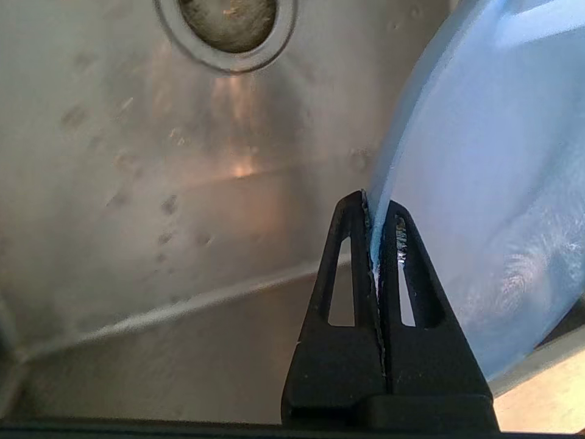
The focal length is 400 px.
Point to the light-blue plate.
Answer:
[517, 201]

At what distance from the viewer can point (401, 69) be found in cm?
41.4

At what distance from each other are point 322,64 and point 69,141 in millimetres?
233

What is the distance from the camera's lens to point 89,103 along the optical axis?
340 millimetres

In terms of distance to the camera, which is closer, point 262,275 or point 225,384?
point 225,384

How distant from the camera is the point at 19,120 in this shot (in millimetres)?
327

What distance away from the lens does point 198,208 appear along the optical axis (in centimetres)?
38.1

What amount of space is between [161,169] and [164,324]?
0.143 m

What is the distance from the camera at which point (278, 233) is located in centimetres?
41.2

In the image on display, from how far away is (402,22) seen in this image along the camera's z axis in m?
0.401

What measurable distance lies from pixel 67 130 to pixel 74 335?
17.7 cm

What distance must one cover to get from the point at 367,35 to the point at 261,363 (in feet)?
1.064

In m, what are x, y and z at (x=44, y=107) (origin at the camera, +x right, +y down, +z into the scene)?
(-0.195, -0.088, 0.330)

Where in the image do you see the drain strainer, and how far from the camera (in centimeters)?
(227, 25), 35.8 centimeters

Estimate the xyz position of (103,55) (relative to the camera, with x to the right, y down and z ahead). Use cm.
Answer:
(-15.2, -13.2, 33.4)

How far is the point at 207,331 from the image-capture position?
36.2 centimetres

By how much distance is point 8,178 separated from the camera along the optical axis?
1.093 feet
